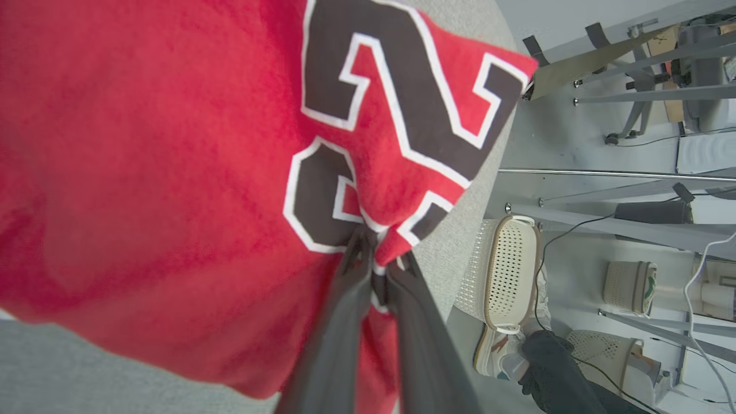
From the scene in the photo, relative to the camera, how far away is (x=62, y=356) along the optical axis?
0.128 metres

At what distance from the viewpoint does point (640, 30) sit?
40.3 centimetres

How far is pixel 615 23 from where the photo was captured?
0.411 metres

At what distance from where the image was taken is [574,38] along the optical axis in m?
0.460

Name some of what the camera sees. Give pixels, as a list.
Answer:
- pale perforated basket (505,271)

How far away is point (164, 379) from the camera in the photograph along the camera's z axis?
0.150 m

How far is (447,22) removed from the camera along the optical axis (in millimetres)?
242

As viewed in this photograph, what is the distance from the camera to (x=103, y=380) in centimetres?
13.8

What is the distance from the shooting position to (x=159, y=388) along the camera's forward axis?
150 millimetres
